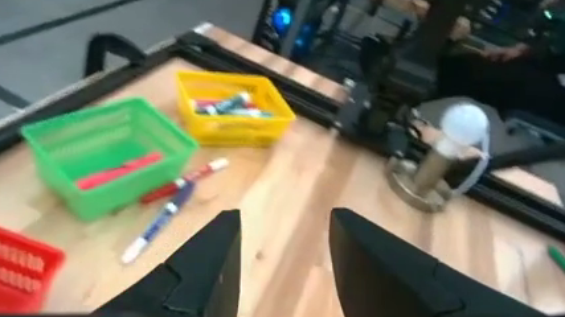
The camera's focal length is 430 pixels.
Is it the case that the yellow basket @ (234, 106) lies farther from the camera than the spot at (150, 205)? yes
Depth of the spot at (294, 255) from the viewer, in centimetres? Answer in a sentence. In this image, the depth of the spot at (294, 255) is roughly 48.2 centimetres.
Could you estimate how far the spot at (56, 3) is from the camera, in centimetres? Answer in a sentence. Along the camera's viewing axis, the spot at (56, 3) is 265.7 centimetres out.
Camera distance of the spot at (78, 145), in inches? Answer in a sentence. The distance between the lens and the spot at (78, 145) is 18.6 inches.
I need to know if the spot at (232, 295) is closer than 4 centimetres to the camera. no
